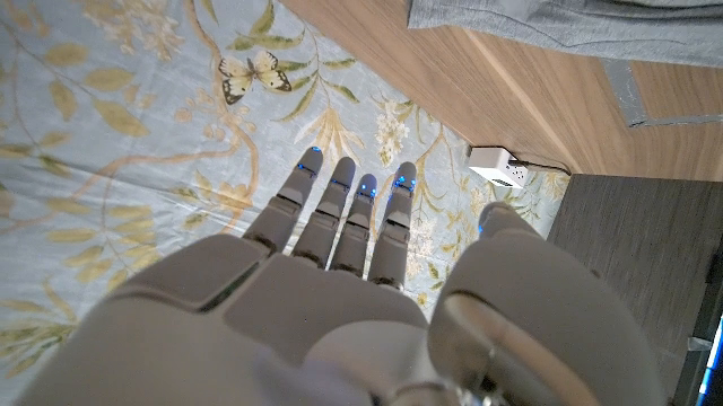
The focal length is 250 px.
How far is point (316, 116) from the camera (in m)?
0.365
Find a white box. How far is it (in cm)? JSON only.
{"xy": [496, 169], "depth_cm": 53.5}
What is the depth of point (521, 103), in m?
0.361
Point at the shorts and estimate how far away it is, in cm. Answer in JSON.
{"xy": [566, 23], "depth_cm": 20.9}
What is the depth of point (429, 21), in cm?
25.5
